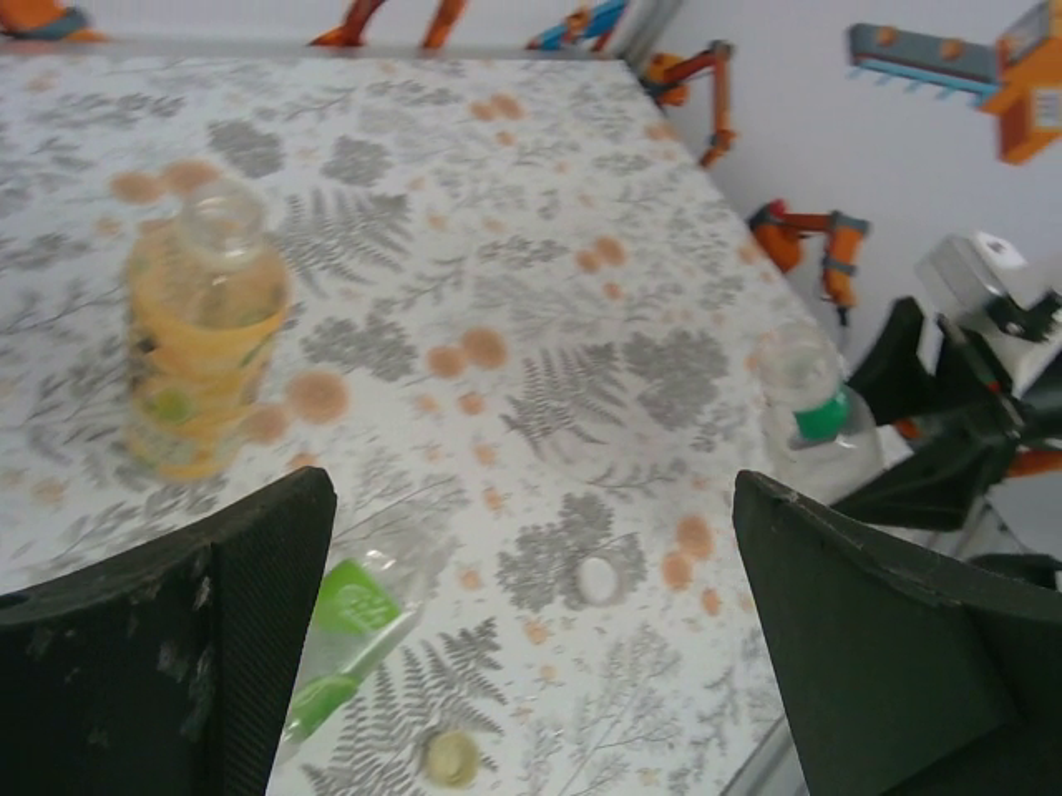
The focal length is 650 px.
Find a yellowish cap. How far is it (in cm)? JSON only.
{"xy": [448, 758], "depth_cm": 38.1}
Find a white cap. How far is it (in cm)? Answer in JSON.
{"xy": [594, 576], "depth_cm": 48.6}
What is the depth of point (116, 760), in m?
0.072
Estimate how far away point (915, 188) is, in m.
0.749
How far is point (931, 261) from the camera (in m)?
0.314
